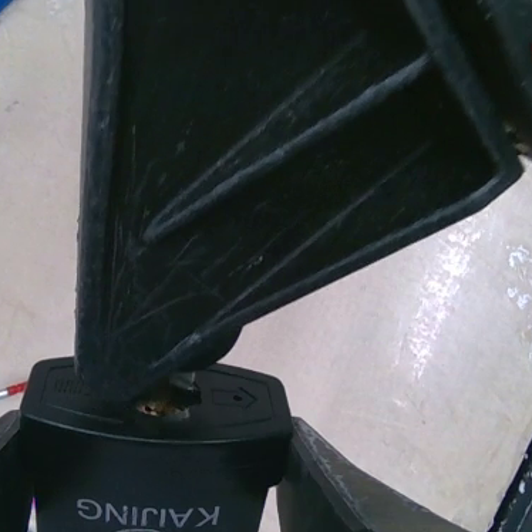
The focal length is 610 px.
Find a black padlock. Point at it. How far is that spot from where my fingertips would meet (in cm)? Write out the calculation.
Where the fingertips would meet: at (157, 424), depth ≈ 14.8 cm
Black padlock: at (157, 468), depth ≈ 12.2 cm
Ahead = object depth - fingertip depth = 12.2 - 14.8 = -2.6 cm
Right of the fingertips ≈ 0.1 cm
Down from the fingertips ≈ 0.5 cm
Straight-line distance = √(ahead² + right² + down²) = √((-2.6)² + 0.1² + 0.5²) = 2.6 cm
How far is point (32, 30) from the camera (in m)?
0.357
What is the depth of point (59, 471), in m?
0.125
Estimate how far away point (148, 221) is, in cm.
9.8
